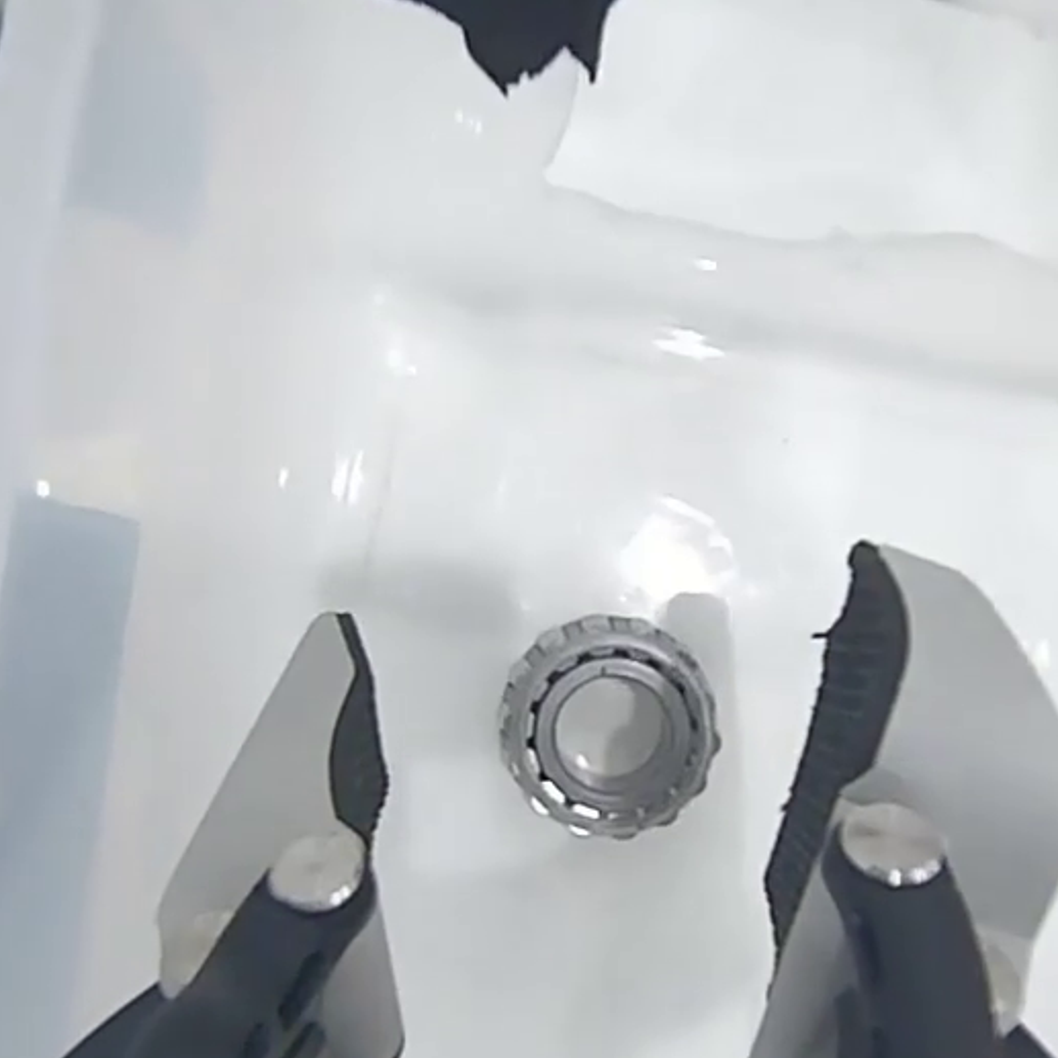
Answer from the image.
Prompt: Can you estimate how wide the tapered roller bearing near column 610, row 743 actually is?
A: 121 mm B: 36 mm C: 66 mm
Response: B

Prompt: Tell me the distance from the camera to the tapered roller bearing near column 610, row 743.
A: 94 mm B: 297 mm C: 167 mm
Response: C

